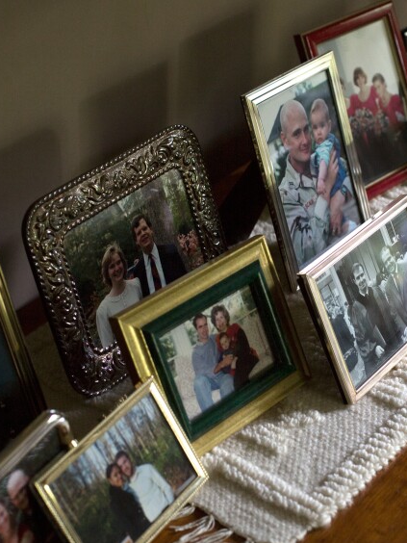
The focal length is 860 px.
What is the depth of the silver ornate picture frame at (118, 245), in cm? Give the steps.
Endpoints: (43, 308), (218, 213)
Physical size: about 18.1 cm
Apparent size = sqrt((218 - 43)^2 + (308 - 213)^2) = 199 px
Depth = focal length * physical size / apparent size = 860 * 18.1 / 199 = 78.2 cm
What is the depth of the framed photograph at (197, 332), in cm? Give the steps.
Endpoints: (132, 379), (282, 290)
Physical size: about 15.2 cm
Apparent size = sqrt((282 - 132)^2 + (379 - 290)^2) = 174 px
Depth = focal length * physical size / apparent size = 860 * 15.2 / 174 = 75.1 cm
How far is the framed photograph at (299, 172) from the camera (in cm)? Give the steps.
Endpoints: (332, 53), (291, 290)
Physical size: about 25.4 cm
Apparent size = sqrt((332 - 291)^2 + (290 - 53)^2) = 241 px
Depth = focal length * physical size / apparent size = 860 * 25.4 / 241 = 90.6 cm
